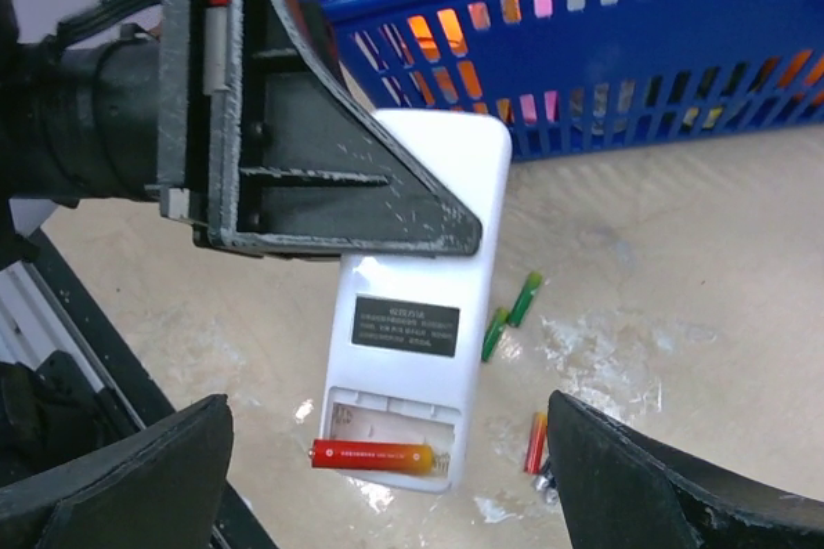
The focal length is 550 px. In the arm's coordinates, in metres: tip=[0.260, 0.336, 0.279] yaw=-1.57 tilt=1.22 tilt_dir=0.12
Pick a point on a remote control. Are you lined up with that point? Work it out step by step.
Remote control: at (404, 363)
Spot straight below the gripper: (432, 434)
Offset right in the image ≈ -0.006 m
Offset up in the image ≈ 0.022 m
Image right, in the arm's axes = (cos(yaw), sin(yaw)) = (cos(-1.57), sin(-1.57)) = (0.001, -1.000)
Image up, in the arm's axes = (-sin(yaw), cos(yaw)) = (1.000, 0.001)
Move = offset right × image right + offset up × image up = -0.006 × (0.001, -1.000) + 0.022 × (1.000, 0.001) = (0.022, 0.006) m
New position = tip + move = (0.260, 0.336) + (0.022, 0.006) = (0.282, 0.342) m
Length of the move = √(0.022² + 0.006²) = 0.023 m
Lined up (within 0.02 m)? 0.023 ≥ 0.02, so no
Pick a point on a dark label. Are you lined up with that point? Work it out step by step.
Dark label: at (408, 328)
Spot straight below the gripper: (432, 434)
Offset right in the image ≈ -0.003 m
Offset up in the image ≈ 0.033 m
Image right, in the arm's axes = (cos(yaw), sin(yaw)) = (cos(-1.57), sin(-1.57)) = (0.001, -1.000)
Image up, in the arm's axes = (-sin(yaw), cos(yaw)) = (1.000, 0.001)
Move = offset right × image right + offset up × image up = -0.003 × (0.001, -1.000) + 0.033 × (1.000, 0.001) = (0.033, 0.003) m
New position = tip + move = (0.260, 0.336) + (0.033, 0.003) = (0.293, 0.339) m
Length of the move = √(0.033² + 0.003²) = 0.033 m
Lined up (within 0.02 m)? 0.033 ≥ 0.02, so no
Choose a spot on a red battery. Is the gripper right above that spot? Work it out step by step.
Red battery: at (535, 443)
Spot straight below the gripper: (432, 434)
Offset right in the image ≈ 0.026 m
Offset up in the image ≈ 0.022 m
Image right, in the arm's axes = (cos(yaw), sin(yaw)) = (cos(-1.57), sin(-1.57)) = (0.001, -1.000)
Image up, in the arm's axes = (-sin(yaw), cos(yaw)) = (1.000, 0.001)
Move = offset right × image right + offset up × image up = 0.026 × (0.001, -1.000) + 0.022 × (1.000, 0.001) = (0.022, -0.026) m
New position = tip + move = (0.260, 0.336) + (0.022, -0.026) = (0.282, 0.310) m
Length of the move = √(0.022² + (-0.026)²) = 0.034 m
Lined up (within 0.02 m)? 0.034 ≥ 0.02, so no
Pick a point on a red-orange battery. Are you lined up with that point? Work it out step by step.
Red-orange battery: at (375, 455)
Spot straight below the gripper: (432, 434)
Offset right in the image ≈ -0.019 m
Offset up in the image ≈ -0.008 m
Image right, in the arm's axes = (cos(yaw), sin(yaw)) = (cos(-1.57), sin(-1.57)) = (0.001, -1.000)
Image up, in the arm's axes = (-sin(yaw), cos(yaw)) = (1.000, 0.001)
Move = offset right × image right + offset up × image up = -0.019 × (0.001, -1.000) + (-0.008) × (1.000, 0.001) = (-0.008, 0.019) m
New position = tip + move = (0.260, 0.336) + (-0.008, 0.019) = (0.252, 0.355) m
Length of the move = √((-0.008)² + 0.019²) = 0.021 m
Lined up (within 0.02 m)? 0.021 ≥ 0.02, so no
